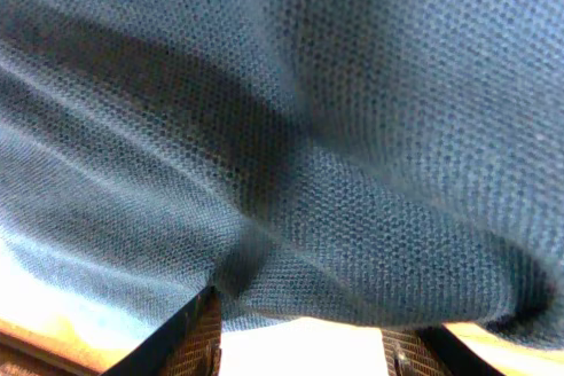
<question>Does the end effector have to travel left to line up with the deep-blue garment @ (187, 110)? Return a boolean.</question>
<answer>True</answer>
<question>How far ahead along the tool axis is the deep-blue garment from the TCP, in centimetres?</question>
<answer>0.6</answer>
<question>Up or down, in the image from the gripper's camera, to point the fingers at the deep-blue garment?</question>
<answer>up</answer>
